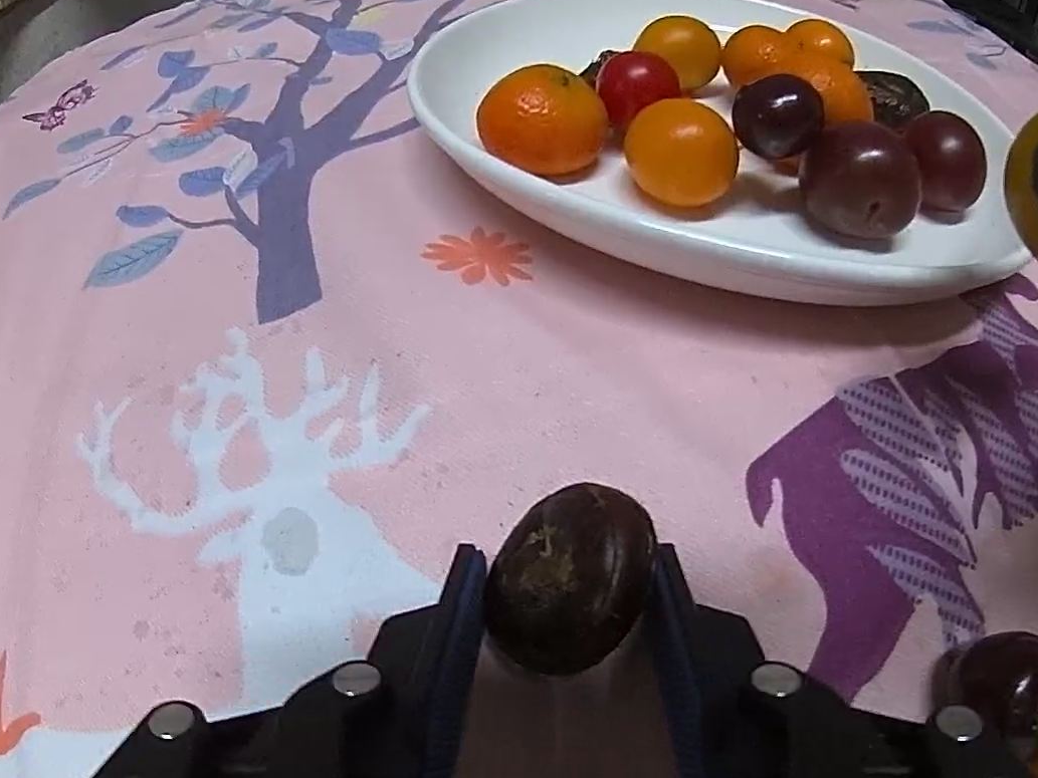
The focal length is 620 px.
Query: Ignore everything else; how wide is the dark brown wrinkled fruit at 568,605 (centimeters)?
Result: 2.9 cm
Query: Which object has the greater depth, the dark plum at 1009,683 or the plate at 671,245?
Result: the plate
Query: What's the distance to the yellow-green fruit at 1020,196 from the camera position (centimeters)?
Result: 8.7 cm
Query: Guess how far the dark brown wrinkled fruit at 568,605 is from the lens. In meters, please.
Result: 0.104 m
